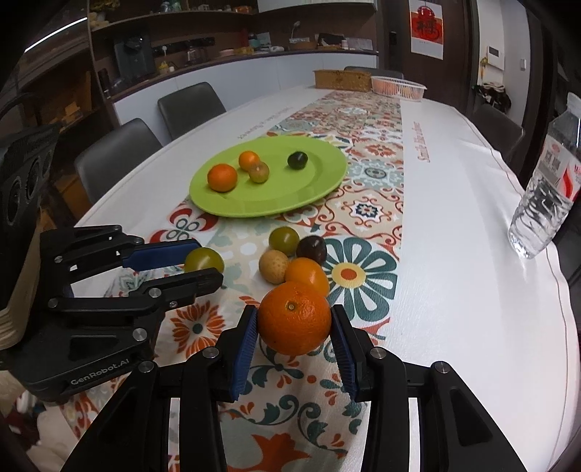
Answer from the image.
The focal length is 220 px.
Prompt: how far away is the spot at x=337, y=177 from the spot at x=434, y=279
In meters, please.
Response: ~0.156 m.

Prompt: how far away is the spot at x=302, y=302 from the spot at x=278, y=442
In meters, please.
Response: ~0.100 m.

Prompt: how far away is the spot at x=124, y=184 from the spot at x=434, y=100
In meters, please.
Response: ~2.496 m.

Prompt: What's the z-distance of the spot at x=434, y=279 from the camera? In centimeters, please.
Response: ~17.2 cm.

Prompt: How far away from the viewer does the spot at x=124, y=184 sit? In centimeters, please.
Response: ~38.6 cm.

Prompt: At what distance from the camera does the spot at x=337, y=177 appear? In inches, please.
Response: ~9.9 in.

